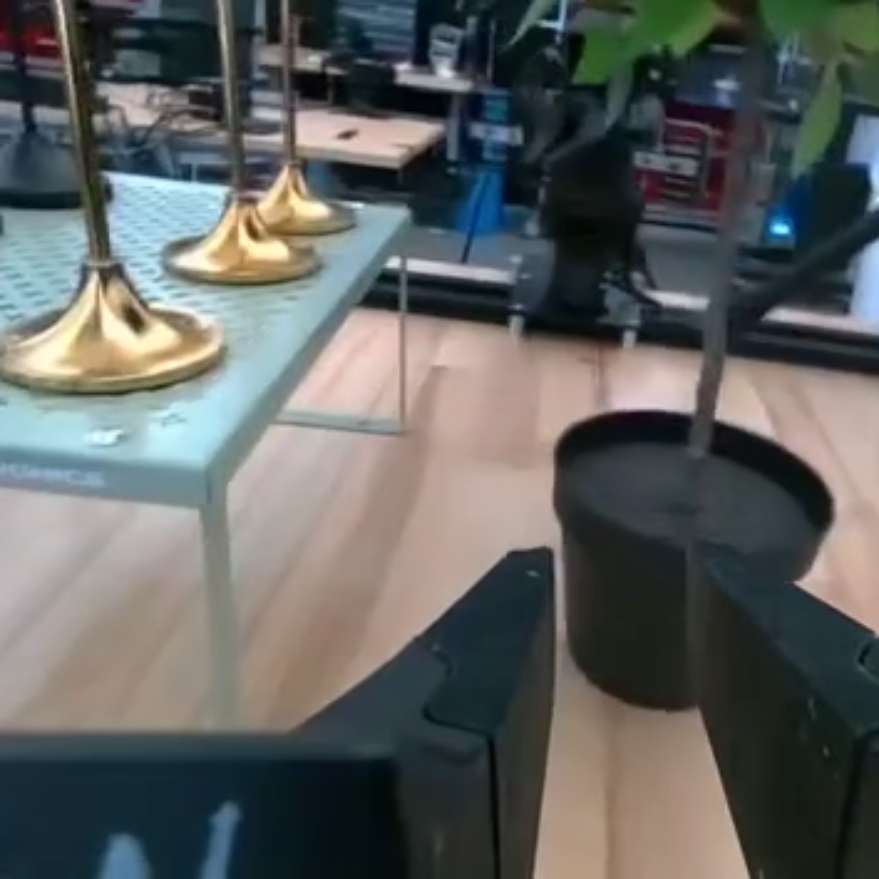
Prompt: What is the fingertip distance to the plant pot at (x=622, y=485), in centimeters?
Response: 24.8

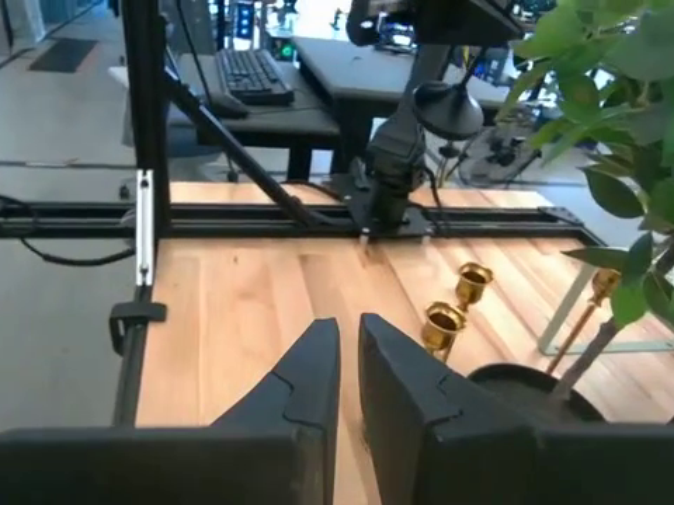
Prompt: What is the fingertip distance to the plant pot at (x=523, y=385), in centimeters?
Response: 35.1

